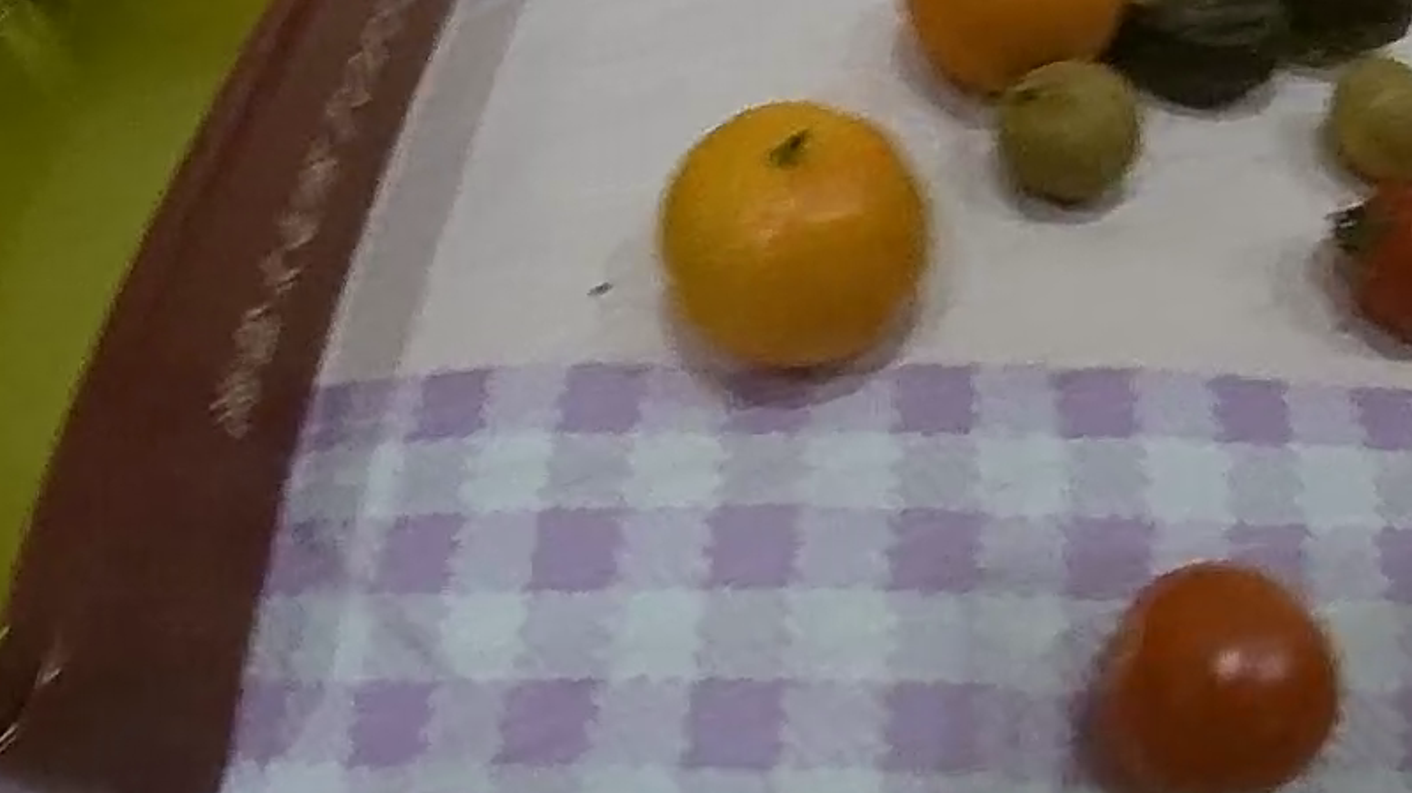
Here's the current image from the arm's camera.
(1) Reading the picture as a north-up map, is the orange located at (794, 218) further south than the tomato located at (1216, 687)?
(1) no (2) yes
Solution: (1) no
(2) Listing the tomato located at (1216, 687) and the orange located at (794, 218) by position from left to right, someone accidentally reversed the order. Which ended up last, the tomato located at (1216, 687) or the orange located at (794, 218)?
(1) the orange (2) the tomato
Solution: (1) the orange
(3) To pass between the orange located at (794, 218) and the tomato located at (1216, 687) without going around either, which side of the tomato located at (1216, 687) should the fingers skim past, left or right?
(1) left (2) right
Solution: (1) left
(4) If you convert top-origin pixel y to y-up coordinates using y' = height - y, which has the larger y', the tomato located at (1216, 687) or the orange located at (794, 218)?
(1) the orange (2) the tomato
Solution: (1) the orange
